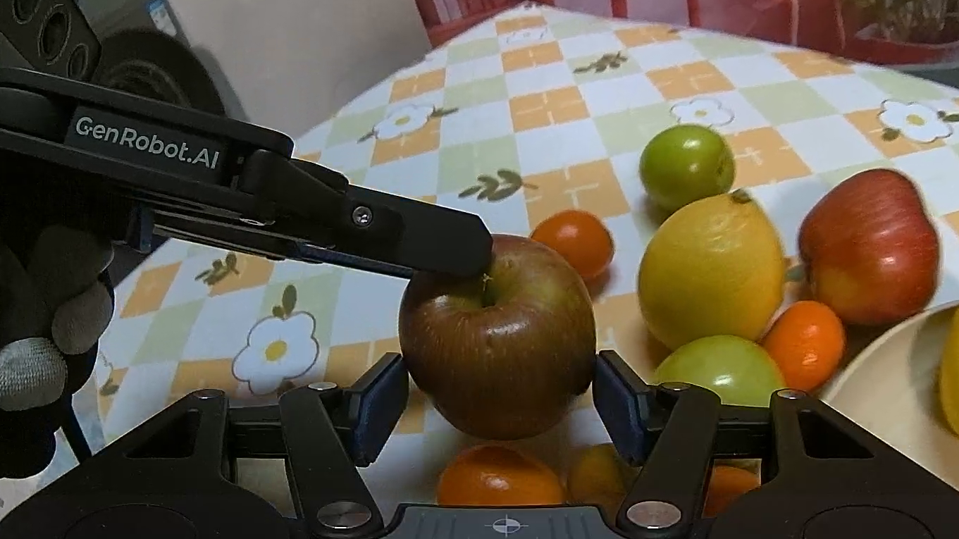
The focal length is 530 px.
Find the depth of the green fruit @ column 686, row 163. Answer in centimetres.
Roughly 23.6 cm from the viewpoint.

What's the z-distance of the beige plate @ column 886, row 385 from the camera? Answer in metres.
Looks like 0.143 m.

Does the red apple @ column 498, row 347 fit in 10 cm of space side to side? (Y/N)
Y.

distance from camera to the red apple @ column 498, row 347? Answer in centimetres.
12.5 cm.

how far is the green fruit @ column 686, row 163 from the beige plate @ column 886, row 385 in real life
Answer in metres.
About 0.136 m apart.

